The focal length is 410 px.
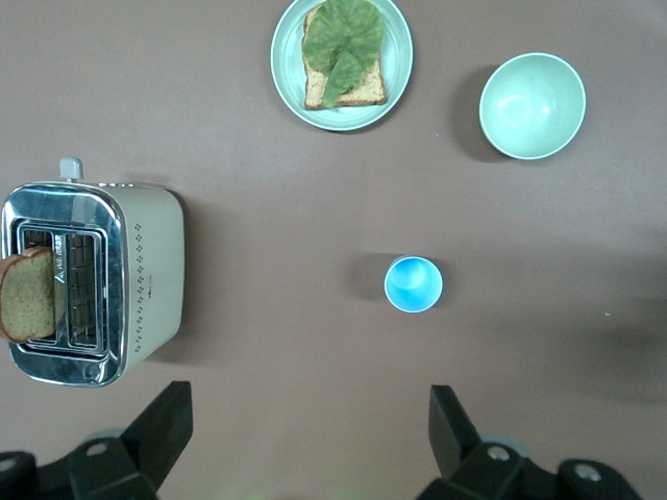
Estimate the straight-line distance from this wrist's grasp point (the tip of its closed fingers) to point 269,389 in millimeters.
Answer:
544

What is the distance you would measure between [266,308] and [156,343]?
167 millimetres

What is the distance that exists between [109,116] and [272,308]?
39.1cm

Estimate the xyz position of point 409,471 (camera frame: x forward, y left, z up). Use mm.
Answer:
(679, -122, -367)

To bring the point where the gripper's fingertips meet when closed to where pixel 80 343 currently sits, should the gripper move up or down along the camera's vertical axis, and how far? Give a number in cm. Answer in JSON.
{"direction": "down", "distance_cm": 4.7}

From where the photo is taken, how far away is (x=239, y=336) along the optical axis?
2.171 feet

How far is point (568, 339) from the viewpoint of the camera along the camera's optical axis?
0.625 metres

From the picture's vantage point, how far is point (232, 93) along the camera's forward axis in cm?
60.1

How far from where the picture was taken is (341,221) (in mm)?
620

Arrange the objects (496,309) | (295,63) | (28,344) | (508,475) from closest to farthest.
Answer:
(508,475), (28,344), (295,63), (496,309)

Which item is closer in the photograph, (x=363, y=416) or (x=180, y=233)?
(x=180, y=233)

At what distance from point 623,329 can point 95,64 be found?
90.5 centimetres

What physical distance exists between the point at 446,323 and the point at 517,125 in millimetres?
311

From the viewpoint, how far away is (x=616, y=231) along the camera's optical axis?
1.950 ft

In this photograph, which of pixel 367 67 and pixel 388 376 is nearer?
pixel 367 67

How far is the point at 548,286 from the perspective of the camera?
614 mm

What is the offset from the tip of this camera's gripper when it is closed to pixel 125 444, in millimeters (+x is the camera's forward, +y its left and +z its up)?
(-50, 50, 8)

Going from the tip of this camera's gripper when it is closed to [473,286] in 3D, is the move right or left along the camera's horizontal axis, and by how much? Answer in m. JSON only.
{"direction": "right", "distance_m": 0.221}

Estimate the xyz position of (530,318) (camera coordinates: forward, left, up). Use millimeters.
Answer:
(624, -301, -99)

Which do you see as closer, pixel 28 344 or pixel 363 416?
pixel 28 344

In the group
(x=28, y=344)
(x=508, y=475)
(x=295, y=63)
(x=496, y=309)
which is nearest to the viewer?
(x=508, y=475)

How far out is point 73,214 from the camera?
1.511 feet

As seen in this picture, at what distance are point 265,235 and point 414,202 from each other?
23.5 cm

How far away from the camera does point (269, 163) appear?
614 mm

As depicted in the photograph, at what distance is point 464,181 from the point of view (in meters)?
0.599

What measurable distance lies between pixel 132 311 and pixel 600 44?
0.720 m

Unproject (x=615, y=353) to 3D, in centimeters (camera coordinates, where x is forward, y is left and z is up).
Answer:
(62.3, -43.4, -15.4)
